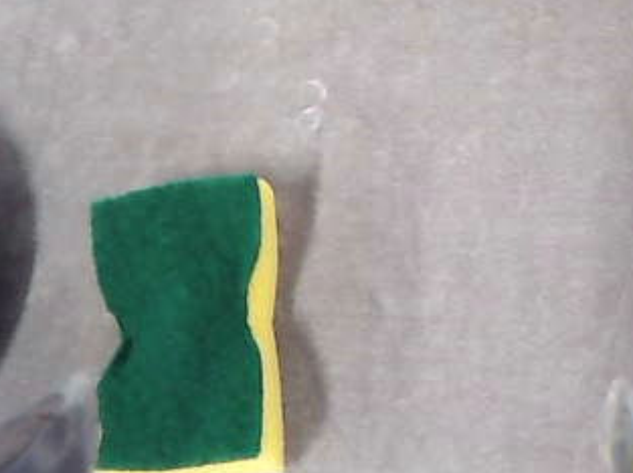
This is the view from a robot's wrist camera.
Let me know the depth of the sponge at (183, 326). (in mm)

Its depth is about 308 mm.

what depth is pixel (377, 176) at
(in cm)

Around 33.6 cm.

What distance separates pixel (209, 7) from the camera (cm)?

39.1 cm from the camera.

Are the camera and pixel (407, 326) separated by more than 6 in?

Yes.

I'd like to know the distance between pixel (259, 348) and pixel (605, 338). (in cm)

They're about 11.2 cm apart.

